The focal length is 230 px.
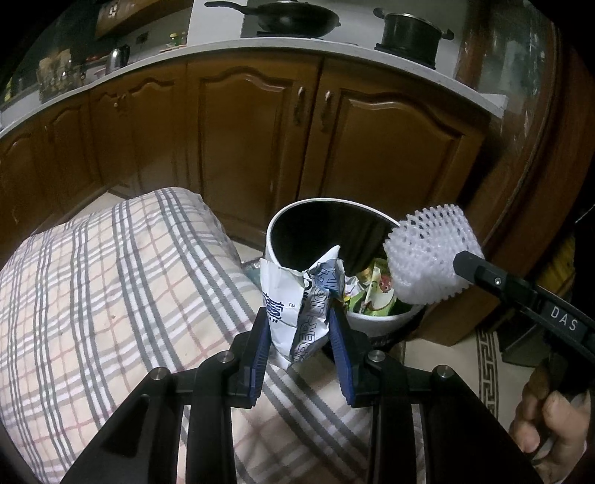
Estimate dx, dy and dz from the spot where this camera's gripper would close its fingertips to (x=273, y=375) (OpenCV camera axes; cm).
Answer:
(-2.1, 5.5, 2.9)

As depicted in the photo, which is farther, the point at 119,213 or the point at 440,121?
the point at 440,121

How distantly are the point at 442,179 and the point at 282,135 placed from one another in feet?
1.538

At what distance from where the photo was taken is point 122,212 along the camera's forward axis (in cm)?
26.1

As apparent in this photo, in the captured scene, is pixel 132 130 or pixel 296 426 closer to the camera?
pixel 296 426

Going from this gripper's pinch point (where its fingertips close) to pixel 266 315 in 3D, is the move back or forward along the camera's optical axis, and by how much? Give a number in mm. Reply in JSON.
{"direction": "back", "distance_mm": 26}

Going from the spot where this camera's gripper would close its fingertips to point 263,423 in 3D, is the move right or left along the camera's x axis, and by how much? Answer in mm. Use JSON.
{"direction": "left", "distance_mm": 27}

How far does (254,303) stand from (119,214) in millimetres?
254

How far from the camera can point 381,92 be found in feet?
1.454

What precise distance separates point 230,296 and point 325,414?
125 millimetres

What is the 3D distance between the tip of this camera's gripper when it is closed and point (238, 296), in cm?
8.5

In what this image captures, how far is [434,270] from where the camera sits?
128 mm

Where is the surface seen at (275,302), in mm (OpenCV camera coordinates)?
(-12, 21, 104)

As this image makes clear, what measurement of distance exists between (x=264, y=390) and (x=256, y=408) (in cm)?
1.6

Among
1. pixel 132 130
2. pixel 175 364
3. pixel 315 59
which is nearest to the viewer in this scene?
pixel 175 364

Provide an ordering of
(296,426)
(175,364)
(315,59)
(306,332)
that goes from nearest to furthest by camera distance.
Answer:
1. (306,332)
2. (296,426)
3. (175,364)
4. (315,59)

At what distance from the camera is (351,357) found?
0.259ft

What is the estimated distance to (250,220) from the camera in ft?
2.757

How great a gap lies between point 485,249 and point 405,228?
1.852 ft

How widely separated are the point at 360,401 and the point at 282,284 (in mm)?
61

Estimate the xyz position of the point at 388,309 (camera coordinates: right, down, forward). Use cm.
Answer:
(11.6, 7.0, 29.0)

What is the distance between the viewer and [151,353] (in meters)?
0.157

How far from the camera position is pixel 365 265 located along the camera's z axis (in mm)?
356

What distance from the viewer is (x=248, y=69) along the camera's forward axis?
18.91 inches

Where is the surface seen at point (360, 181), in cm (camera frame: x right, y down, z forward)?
(16.8, -21.5, 62.5)

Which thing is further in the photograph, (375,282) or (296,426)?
(375,282)

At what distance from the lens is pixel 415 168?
1.798 feet
